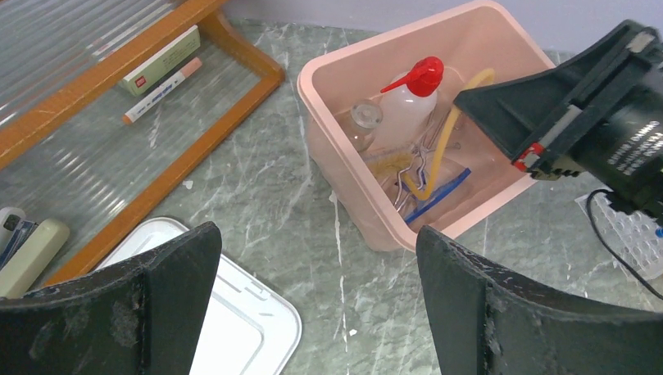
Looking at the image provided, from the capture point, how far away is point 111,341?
2.99 inches

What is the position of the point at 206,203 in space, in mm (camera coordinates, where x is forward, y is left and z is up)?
(421, 148, -19)

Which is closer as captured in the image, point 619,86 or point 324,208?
point 619,86

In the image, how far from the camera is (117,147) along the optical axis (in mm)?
422

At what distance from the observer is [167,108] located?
452 mm

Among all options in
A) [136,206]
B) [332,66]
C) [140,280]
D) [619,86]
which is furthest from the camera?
[136,206]

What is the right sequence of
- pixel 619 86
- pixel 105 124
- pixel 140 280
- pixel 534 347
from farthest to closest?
pixel 105 124
pixel 619 86
pixel 140 280
pixel 534 347

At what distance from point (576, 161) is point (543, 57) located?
24.4 cm

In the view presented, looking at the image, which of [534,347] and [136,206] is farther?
[136,206]

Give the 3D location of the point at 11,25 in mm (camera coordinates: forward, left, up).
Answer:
(341, 310, 157)

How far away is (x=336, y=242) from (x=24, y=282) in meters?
0.312

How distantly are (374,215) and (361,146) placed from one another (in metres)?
0.115

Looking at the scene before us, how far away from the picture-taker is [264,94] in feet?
1.522

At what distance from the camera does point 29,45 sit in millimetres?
360

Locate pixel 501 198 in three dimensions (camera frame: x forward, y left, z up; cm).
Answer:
(32.8, -15.8, -1.0)

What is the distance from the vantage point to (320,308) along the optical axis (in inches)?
15.80

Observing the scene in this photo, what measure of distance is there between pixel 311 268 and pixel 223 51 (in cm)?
32.4

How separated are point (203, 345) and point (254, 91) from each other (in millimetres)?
307

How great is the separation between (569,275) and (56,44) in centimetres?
68.5

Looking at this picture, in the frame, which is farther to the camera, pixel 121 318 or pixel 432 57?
pixel 432 57

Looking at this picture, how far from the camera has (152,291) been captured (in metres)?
0.093

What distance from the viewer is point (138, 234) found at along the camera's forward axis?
380 millimetres

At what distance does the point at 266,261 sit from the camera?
0.409m
